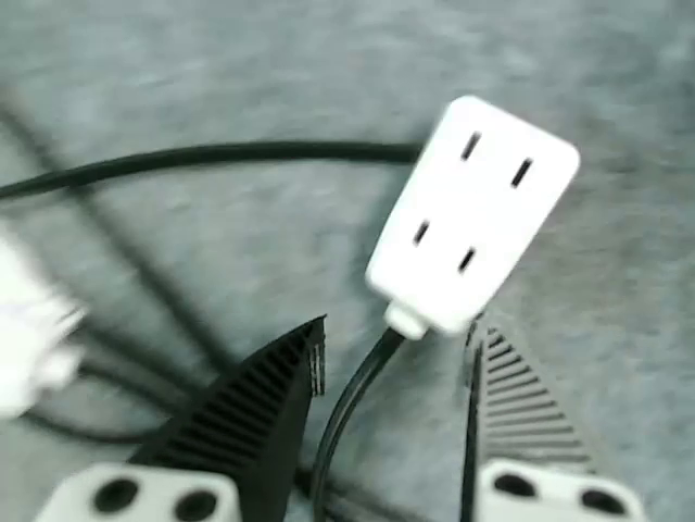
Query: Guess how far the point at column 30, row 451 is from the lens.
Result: Looks like 6.9 in.
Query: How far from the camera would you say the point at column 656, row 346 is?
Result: Depth: 5.3 in.
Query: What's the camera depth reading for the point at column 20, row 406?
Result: Somewhere near 5.4 in.
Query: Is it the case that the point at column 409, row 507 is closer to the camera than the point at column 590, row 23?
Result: No
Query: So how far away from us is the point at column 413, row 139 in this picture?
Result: I'd estimate 4.8 in.
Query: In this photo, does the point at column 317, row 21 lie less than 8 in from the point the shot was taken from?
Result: Yes
